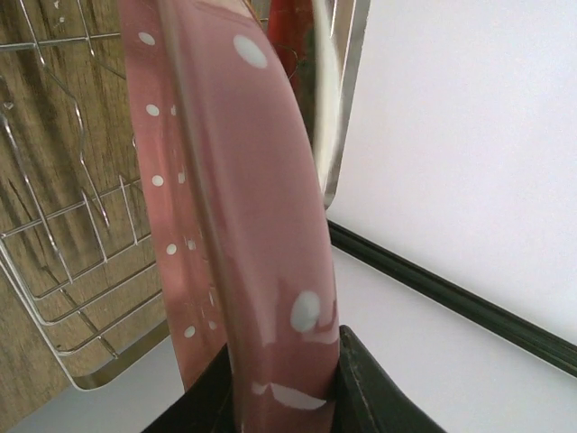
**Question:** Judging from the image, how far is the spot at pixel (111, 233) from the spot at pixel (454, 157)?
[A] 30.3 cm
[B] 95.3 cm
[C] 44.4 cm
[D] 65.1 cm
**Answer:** [C] 44.4 cm

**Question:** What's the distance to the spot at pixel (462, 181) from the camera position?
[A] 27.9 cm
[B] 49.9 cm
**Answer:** [B] 49.9 cm

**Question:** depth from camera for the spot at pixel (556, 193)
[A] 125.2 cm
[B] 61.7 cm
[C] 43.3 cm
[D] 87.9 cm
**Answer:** [C] 43.3 cm

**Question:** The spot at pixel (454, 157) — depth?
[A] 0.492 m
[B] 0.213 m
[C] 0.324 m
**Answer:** [A] 0.492 m

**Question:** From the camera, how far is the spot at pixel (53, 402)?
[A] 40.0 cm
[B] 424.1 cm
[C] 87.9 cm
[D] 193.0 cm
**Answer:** [A] 40.0 cm

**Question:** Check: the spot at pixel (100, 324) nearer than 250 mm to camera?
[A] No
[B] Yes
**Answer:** [A] No

